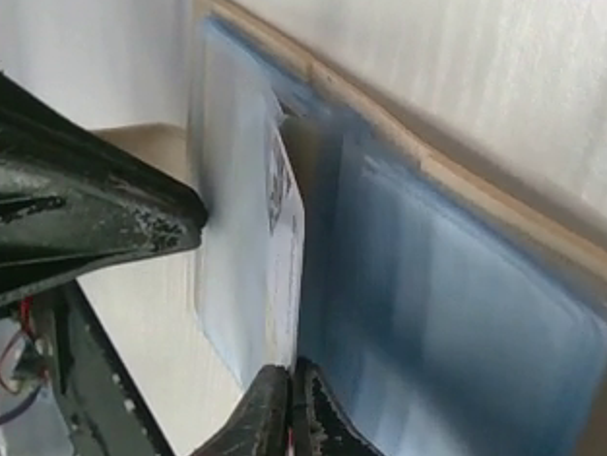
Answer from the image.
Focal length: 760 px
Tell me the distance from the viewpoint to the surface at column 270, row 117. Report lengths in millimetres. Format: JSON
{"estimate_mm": 166}

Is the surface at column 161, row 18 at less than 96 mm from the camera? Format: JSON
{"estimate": false}

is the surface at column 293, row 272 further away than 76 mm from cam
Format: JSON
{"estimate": true}

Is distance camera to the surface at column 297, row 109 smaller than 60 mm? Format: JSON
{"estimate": false}

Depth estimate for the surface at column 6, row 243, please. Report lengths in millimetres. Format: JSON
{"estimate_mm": 205}

